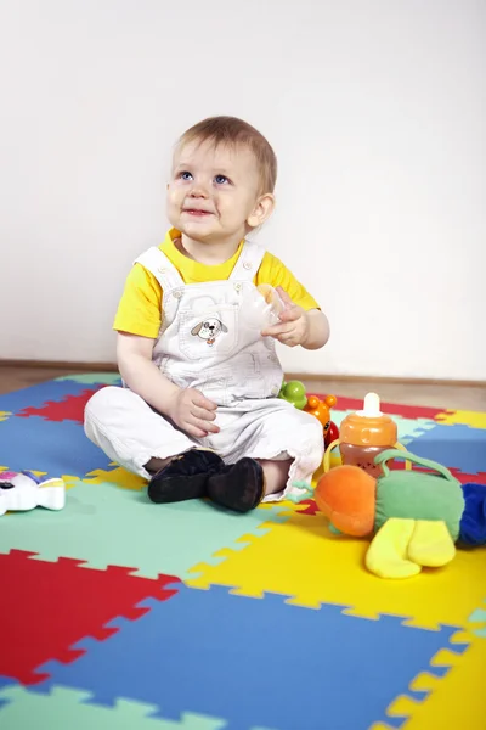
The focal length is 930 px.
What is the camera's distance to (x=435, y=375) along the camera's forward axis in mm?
2338

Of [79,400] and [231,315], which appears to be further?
[79,400]

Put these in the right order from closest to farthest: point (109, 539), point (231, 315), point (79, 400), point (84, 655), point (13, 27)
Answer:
1. point (84, 655)
2. point (109, 539)
3. point (231, 315)
4. point (79, 400)
5. point (13, 27)

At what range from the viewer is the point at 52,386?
2.17 meters

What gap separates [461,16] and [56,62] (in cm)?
101

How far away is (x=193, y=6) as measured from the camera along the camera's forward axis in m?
2.30

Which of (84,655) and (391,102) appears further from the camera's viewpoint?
(391,102)

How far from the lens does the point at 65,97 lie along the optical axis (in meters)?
2.40

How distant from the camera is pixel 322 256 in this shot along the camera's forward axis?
7.63 feet

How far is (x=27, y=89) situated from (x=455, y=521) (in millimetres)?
1796

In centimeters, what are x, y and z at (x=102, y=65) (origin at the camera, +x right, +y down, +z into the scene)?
(-36, -76, 237)

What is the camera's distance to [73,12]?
237 centimetres

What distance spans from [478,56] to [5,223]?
1266 mm

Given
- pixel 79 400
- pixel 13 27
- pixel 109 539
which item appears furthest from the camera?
pixel 13 27

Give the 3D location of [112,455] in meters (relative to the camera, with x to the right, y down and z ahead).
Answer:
(-0.19, 0.13, 1.37)

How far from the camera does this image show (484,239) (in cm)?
226

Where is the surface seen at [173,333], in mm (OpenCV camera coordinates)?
(-108, -48, 1433)

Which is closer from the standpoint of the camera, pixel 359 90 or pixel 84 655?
pixel 84 655

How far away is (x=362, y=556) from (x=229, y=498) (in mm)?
223

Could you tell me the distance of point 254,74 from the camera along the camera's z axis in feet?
7.50

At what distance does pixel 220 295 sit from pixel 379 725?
83 cm

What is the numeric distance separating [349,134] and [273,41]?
291mm

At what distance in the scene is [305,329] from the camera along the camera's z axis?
136 centimetres
